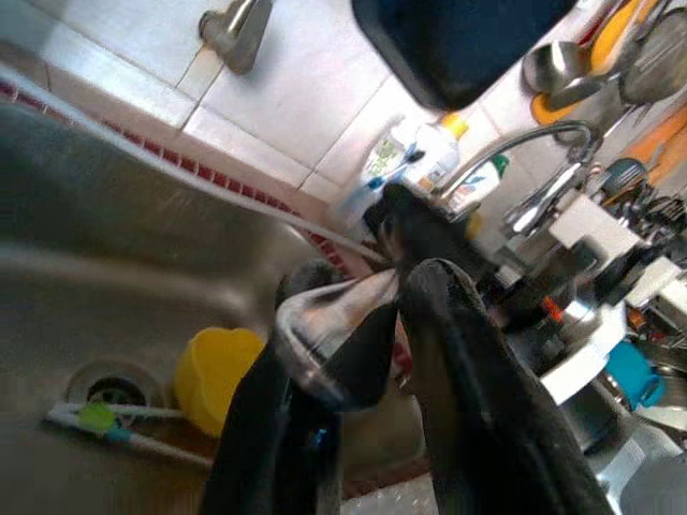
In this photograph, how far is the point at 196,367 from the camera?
0.363 m

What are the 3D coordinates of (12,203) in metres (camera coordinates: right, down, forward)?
(-0.268, -0.044, 0.343)

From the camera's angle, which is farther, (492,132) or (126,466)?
(492,132)

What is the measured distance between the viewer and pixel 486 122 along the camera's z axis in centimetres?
70.5

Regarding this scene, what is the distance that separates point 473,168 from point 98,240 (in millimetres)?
568

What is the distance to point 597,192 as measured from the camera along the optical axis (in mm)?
807

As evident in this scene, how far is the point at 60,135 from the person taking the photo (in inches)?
13.03

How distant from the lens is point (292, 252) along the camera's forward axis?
52.0 cm

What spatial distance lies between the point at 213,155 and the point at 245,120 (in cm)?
5.7

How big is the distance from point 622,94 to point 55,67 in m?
0.875

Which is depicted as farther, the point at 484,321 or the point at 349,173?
the point at 349,173

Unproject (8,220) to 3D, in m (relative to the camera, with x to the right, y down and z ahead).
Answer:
(-0.277, -0.031, 0.349)

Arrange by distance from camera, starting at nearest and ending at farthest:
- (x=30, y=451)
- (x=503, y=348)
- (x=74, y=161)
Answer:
(x=503, y=348) < (x=30, y=451) < (x=74, y=161)

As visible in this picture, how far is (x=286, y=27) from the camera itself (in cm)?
45.2

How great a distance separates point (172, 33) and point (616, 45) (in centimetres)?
62.8

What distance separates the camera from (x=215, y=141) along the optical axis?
0.500 m

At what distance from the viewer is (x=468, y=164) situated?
0.751m

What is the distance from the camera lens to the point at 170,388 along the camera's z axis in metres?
0.401

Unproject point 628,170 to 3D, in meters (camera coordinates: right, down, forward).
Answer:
(0.517, -0.163, 0.785)

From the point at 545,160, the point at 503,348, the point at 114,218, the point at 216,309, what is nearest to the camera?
the point at 503,348

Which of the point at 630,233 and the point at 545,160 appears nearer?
the point at 630,233

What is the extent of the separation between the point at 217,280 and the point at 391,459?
277mm

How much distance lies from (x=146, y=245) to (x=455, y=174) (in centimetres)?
52.4
